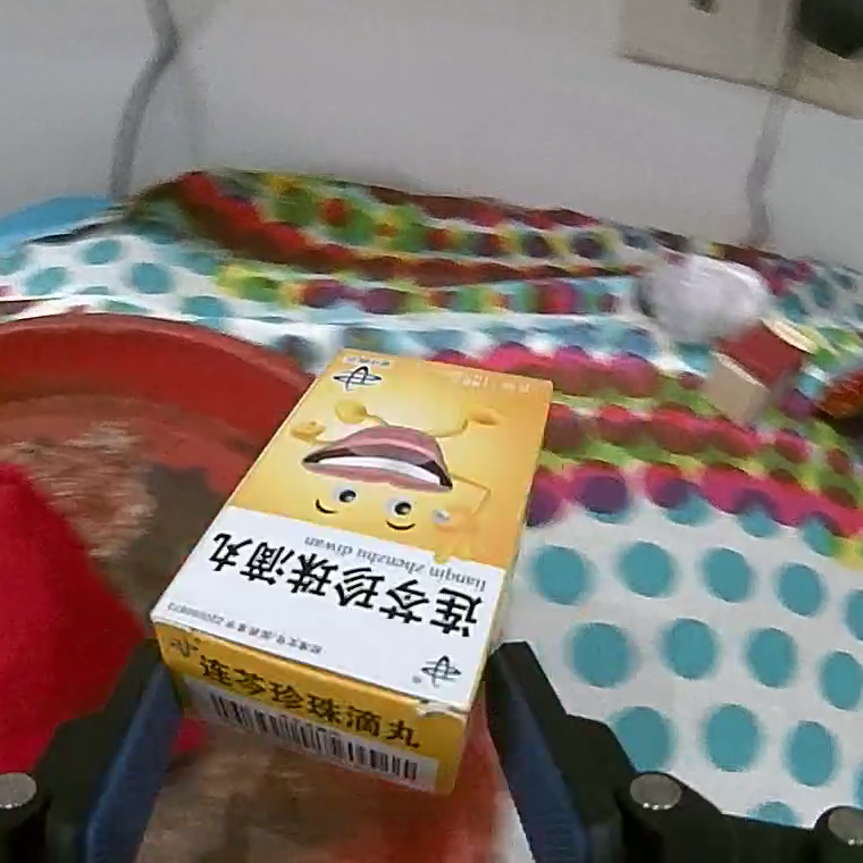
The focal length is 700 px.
- In this image, is the yellow box narrower than 80 mm?
- yes
- What's the camera's distance to the yellow box? Use a full sentence.
- The distance between the lens and the yellow box is 102 mm.
